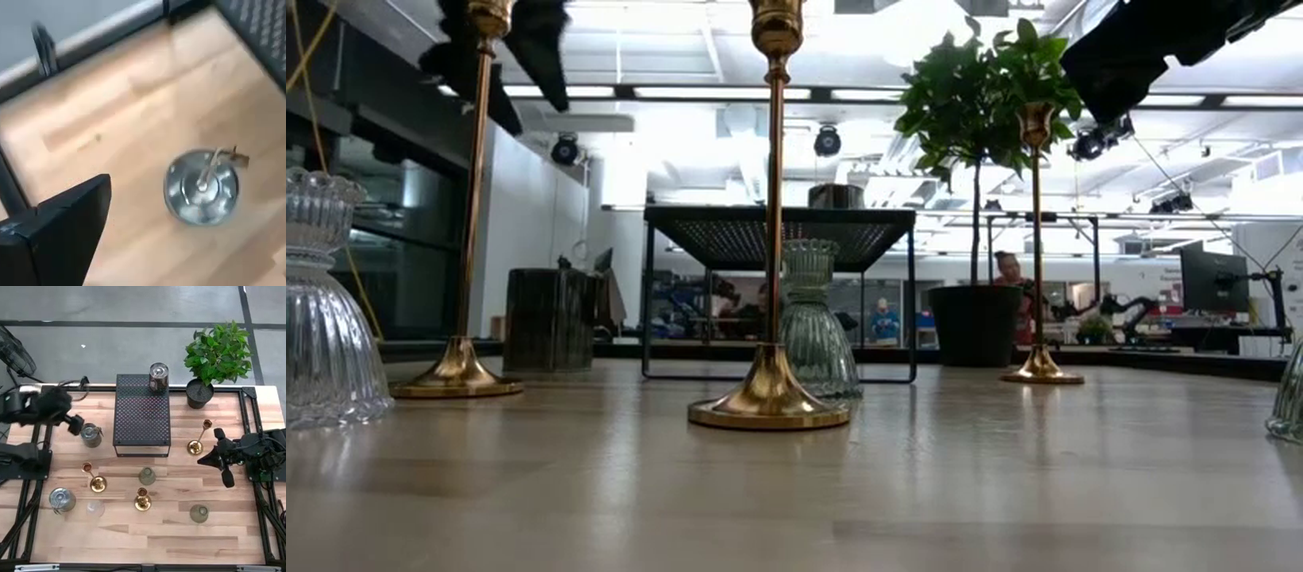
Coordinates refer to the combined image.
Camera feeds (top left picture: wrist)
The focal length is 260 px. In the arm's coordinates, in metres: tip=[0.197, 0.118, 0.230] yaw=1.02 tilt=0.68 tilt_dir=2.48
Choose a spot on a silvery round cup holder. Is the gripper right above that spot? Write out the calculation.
Silvery round cup holder: at (201, 187)
Where the gripper would land: (171, 220)
Offset right in the picture ≈ 0.031 m
Offset up in the picture ≈ 0.034 m
Picture right, in the arm's axes = (cos(yaw), sin(yaw)) = (cos(1.02), sin(1.02)) = (0.523, 0.852)
Picture up, in the arm's axes = (-sin(yaw), cos(yaw)) = (-0.852, 0.523)
Move = offset right * picture right + offset up * picture up = 0.031 * (0.523, 0.852) + 0.034 * (-0.852, 0.523) = (-0.013, 0.044) m
New position = tip + move = (0.197, 0.118) + (-0.013, 0.044) = (0.184, 0.162) m
Distance to move = sqrt((-0.013)^2 + 0.044^2) = 0.046 m
Lined up (within 0.02 m)? 0.046 >= 0.02, so no
